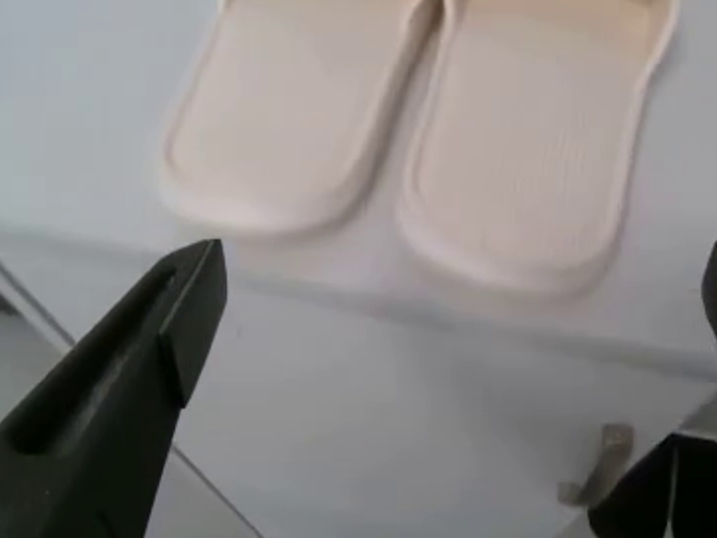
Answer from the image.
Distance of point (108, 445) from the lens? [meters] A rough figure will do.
Maybe 0.08 meters.
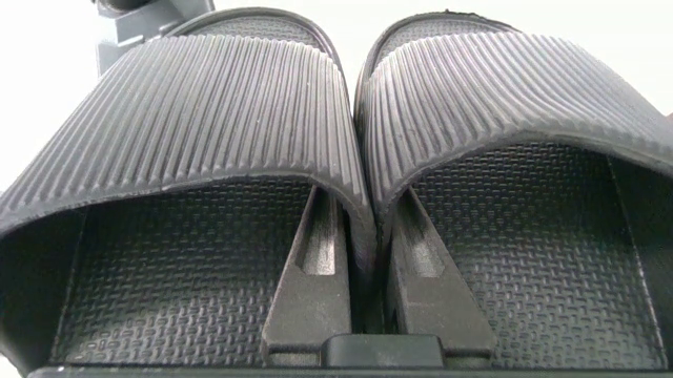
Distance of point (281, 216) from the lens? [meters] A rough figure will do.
Maybe 0.12 meters.
